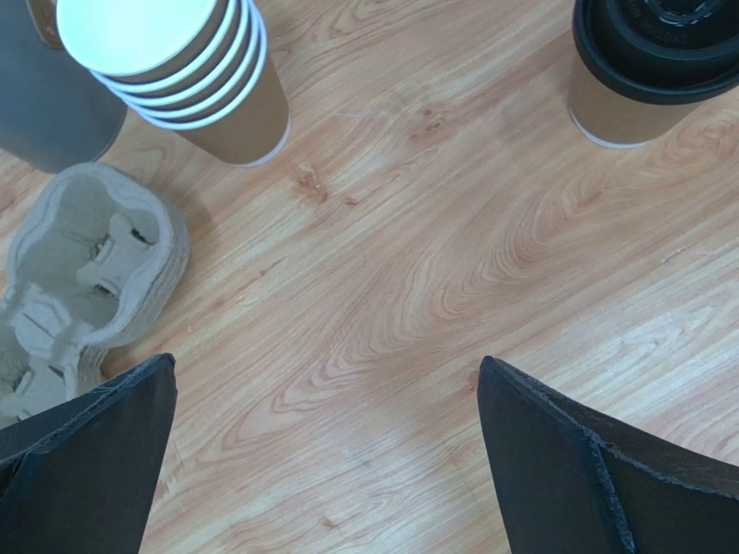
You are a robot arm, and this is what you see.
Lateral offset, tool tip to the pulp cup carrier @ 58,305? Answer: 168mm to the left
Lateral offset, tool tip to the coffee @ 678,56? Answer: 148mm to the right
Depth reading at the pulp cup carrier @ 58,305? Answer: 332mm
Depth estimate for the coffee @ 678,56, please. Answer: 227mm
